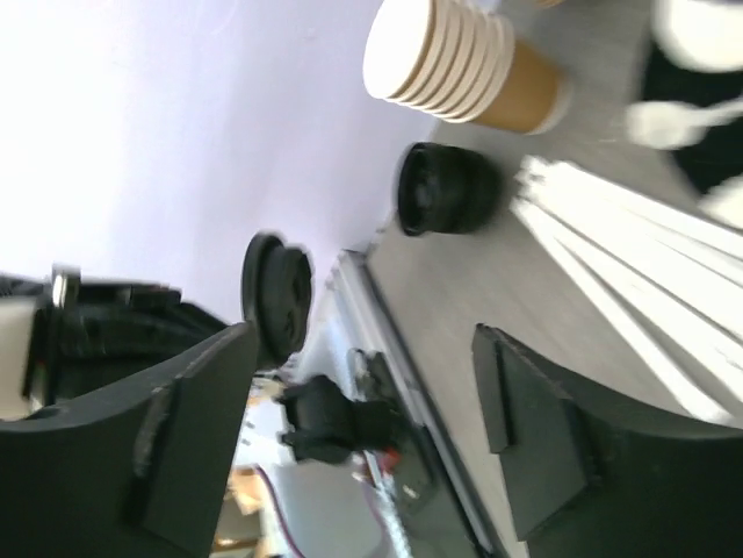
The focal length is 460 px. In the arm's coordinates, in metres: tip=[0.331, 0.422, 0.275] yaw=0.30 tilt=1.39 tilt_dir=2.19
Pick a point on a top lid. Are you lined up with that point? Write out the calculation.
Top lid: pixel (403, 22)
Going straight down, the gripper lands at: (728, 382)
Error right in the picture ≈ -0.085 m
Error up in the picture ≈ 0.264 m
Picture right, in the arm's axes = (cos(yaw), sin(yaw)) = (cos(0.30), sin(0.30)) = (0.955, 0.296)
Picture up, in the arm's axes = (-sin(yaw), cos(yaw)) = (-0.296, 0.955)
Move = error right * picture right + error up * picture up = -0.085 * (0.955, 0.296) + 0.264 * (-0.296, 0.955) = (-0.159, 0.227) m
New position = tip + move = (0.331, 0.422) + (-0.159, 0.227) = (0.172, 0.649) m
Distance to move = sqrt((-0.159)^2 + 0.227^2) = 0.277 m
Lined up (within 0.02 m)? 0.277 >= 0.02, so no
